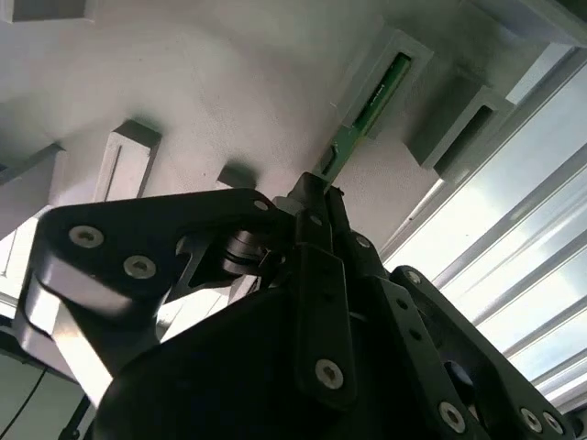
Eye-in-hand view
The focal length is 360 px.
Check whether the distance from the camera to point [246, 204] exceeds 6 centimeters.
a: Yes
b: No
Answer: a
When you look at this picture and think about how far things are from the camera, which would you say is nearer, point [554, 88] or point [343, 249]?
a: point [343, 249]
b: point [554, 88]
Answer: a
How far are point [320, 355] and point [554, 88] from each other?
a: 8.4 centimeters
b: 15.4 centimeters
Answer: b
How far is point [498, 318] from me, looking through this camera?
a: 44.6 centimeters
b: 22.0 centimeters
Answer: b
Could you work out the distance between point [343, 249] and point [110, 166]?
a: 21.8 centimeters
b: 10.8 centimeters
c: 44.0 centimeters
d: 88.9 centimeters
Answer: b
